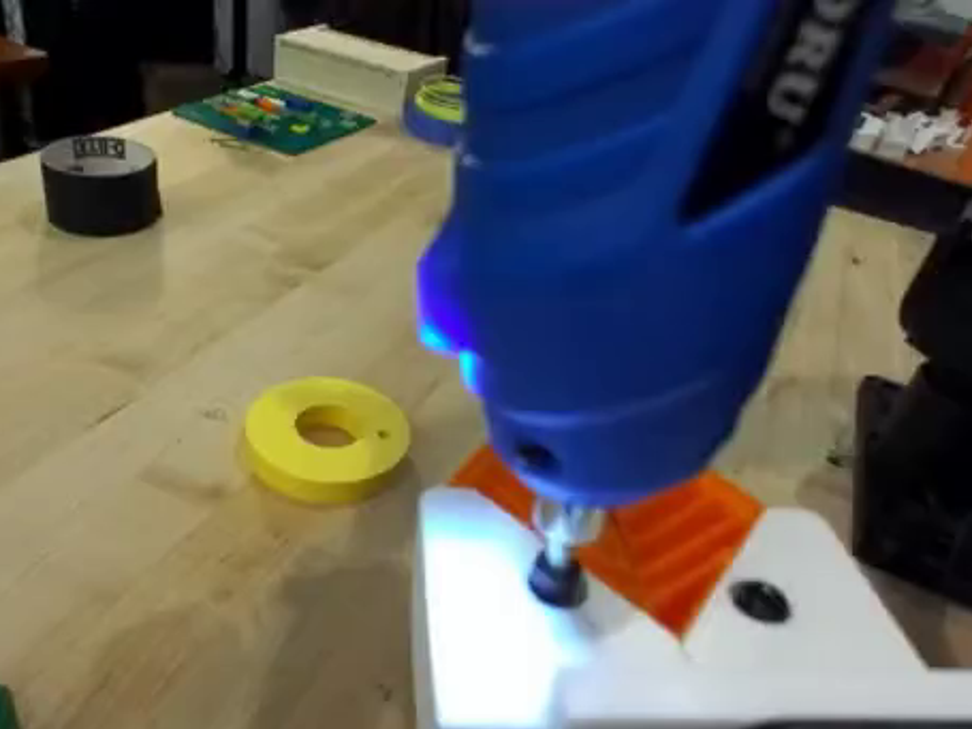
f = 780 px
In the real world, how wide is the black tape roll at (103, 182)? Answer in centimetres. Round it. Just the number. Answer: 8
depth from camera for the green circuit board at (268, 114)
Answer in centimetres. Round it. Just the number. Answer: 86
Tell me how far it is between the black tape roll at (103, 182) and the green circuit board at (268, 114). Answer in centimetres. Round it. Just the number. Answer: 34
